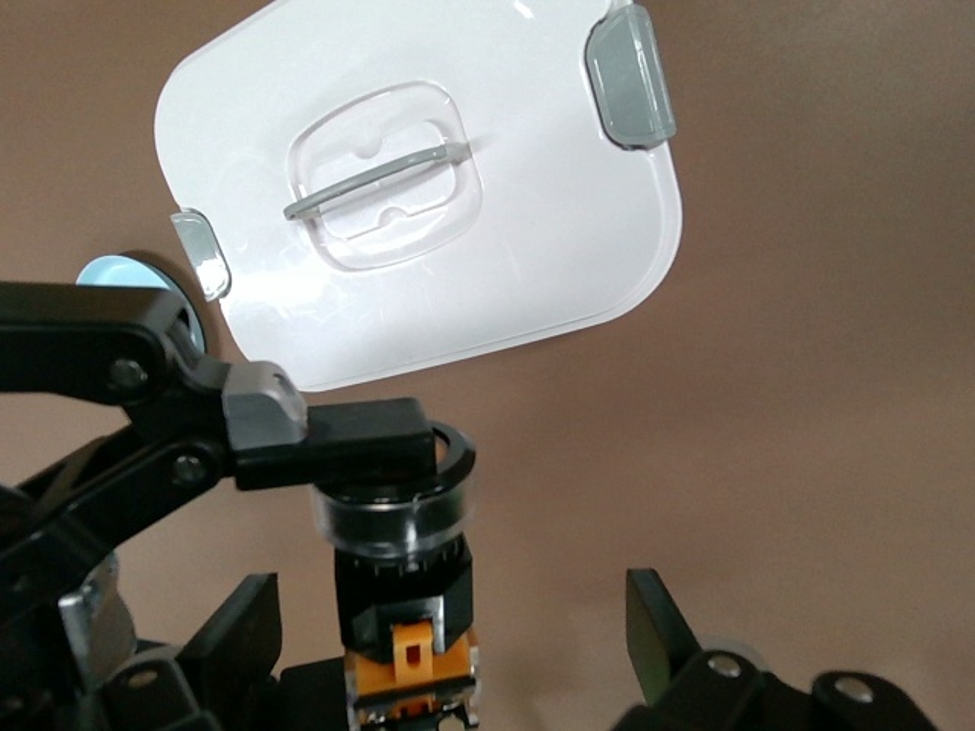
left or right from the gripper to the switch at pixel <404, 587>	left
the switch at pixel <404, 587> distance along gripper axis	80 mm
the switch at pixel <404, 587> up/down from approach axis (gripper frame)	42 mm down
